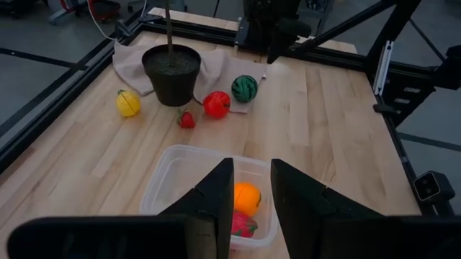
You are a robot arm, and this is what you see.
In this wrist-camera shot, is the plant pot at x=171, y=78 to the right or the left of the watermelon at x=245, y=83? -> Left
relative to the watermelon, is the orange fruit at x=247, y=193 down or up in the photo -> Down
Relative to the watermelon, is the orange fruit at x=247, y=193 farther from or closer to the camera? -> Closer
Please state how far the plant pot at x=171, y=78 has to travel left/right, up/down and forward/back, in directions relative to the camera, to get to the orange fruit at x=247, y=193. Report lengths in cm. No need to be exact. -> 14 cm right, 20 cm down and 10 cm back
